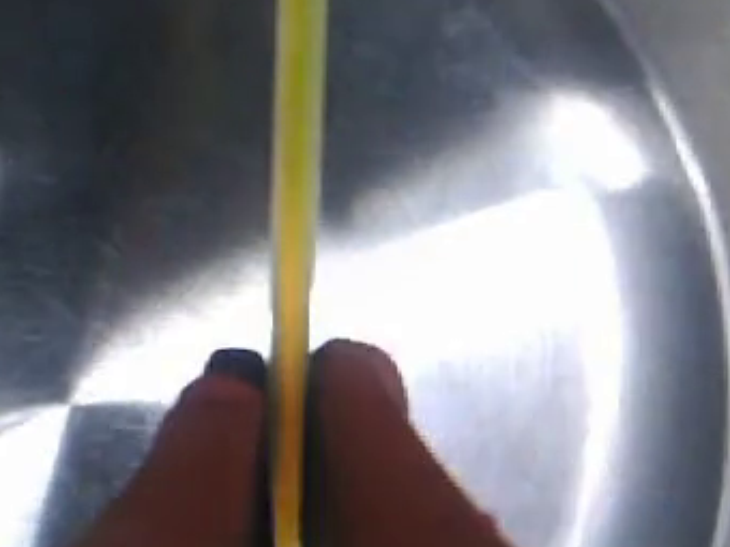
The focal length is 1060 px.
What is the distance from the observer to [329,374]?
10.8 centimetres

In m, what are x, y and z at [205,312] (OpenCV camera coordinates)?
(-0.030, 0.007, 0.202)

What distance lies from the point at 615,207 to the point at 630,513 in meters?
0.062

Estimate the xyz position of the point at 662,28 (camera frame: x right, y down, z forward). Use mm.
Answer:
(59, -48, 210)

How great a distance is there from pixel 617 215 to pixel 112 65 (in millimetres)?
101

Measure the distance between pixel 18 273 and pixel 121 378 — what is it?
0.028m

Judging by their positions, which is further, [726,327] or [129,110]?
[726,327]

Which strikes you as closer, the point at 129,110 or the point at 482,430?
the point at 129,110

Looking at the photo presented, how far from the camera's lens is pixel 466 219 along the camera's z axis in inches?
8.14

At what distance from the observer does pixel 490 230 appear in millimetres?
208

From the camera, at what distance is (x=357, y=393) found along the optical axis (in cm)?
10.4

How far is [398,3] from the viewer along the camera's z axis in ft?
0.634

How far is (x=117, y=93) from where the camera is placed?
18.9 cm

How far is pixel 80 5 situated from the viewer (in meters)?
0.184

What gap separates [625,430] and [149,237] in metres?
0.102

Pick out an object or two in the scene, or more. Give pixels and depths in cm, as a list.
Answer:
- plate (557, 318): 21.4 cm

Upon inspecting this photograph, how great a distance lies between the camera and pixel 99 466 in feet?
0.673
